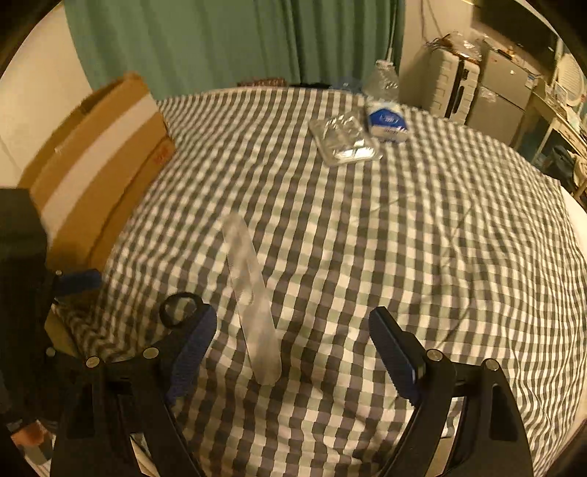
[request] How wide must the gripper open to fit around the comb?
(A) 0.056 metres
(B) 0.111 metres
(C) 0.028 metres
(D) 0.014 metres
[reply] (C)
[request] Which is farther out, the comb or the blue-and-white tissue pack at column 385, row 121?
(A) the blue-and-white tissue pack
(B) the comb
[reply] (A)
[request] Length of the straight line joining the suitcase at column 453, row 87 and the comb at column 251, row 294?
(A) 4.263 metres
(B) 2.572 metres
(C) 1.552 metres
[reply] (C)
